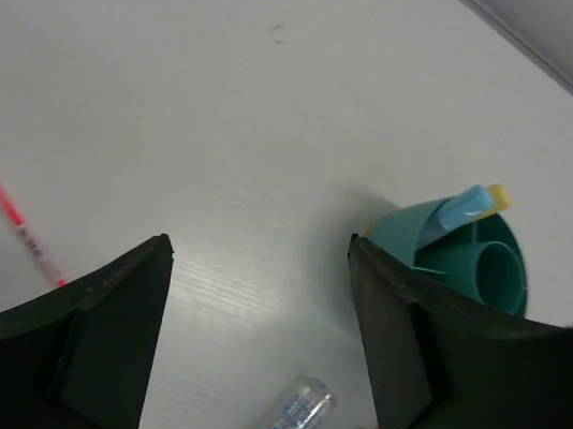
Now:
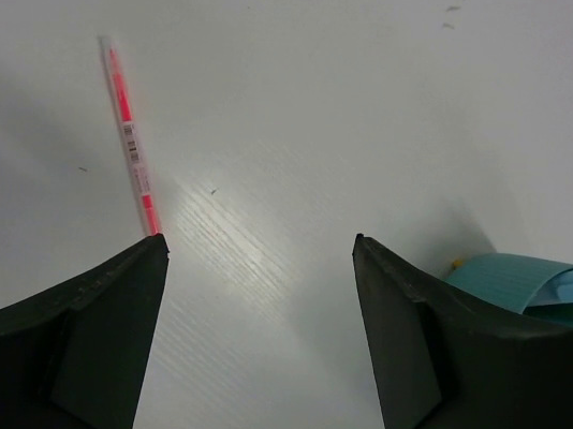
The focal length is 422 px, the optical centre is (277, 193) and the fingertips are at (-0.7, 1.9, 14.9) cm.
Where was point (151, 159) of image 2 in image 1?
[55, 249]
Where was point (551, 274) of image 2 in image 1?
[430, 212]
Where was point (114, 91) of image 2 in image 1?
out of view
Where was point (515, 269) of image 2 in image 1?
[406, 218]
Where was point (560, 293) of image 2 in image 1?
[444, 223]
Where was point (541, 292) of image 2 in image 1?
[428, 228]
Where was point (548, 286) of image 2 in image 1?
[432, 222]
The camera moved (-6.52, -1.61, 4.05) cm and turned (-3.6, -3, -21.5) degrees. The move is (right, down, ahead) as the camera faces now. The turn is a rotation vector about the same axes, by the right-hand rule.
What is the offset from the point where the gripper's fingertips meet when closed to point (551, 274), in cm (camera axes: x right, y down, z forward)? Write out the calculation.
Match in image 1: (430, 212)
Lens distortion: small
Without the rotation = (430, 212) rotated by (3.6, 3, 21.5) degrees = (441, 246)
Shift in x = 441 - 551 = -110 px
Pixels from centre = 441 - 277 = 164 px
Depth = (focal length · move right - pixels from centre · move ahead) / shift = (422 · (-6.52) - 164 · 4.05) / (-110) = (-2751.44 - 664.2) / (-110) = -3415.64 / (-110) = 31.1 cm
Right of the camera ≈ 20.5 cm
Down from the camera ≈ 6.0 cm
Offset = (right, down, depth) - fingertips = (20.5, 6.0, 31.1) - (-0.7, 1.9, 14.9) = (21.2, 4.1, 16.2) cm
If I closed now, would that point be between the fingertips? no
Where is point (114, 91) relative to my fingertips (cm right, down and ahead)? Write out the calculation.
Match in image 1: out of view, so can't triangulate
Depth by eye ≈ 26.2 cm
Right of the camera = (x - centre x) · depth / focal length = (114 - 277) · 26.2 / 422 = -10.1 cm
Down from the camera = (y - centre y) · depth / focal length = (91 - 193) · 26.2 / 422 = -6.3 cm
Offset = (right, down, depth) - fingertips = (-10.1, -6.3, 26.2) - (-0.7, 1.9, 14.9) = (-9.4, -8.2, 11.3) cm
If I closed now, would that point be between the fingertips? no
